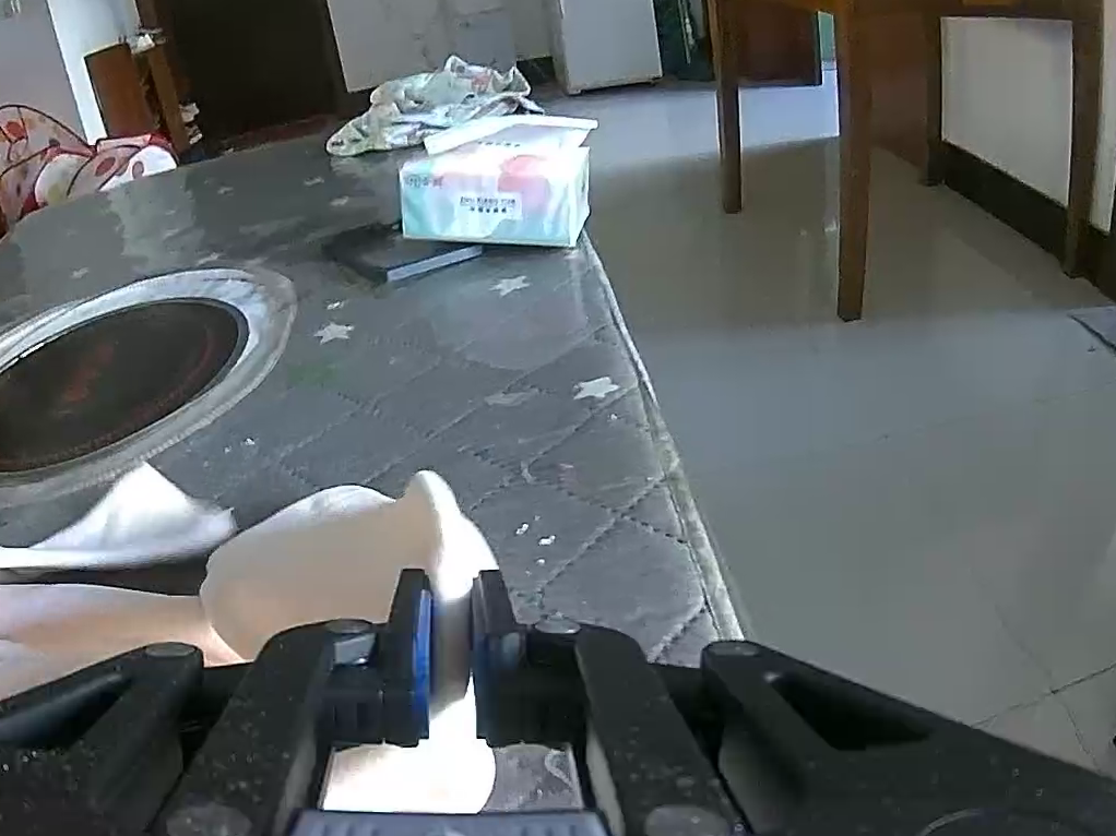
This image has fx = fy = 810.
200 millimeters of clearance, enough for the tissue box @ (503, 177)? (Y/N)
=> Y
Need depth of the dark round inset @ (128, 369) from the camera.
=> approx. 51.9 centimeters
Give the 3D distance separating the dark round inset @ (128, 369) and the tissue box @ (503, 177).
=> approx. 28.1 centimeters
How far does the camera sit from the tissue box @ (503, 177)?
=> approx. 51.5 centimeters
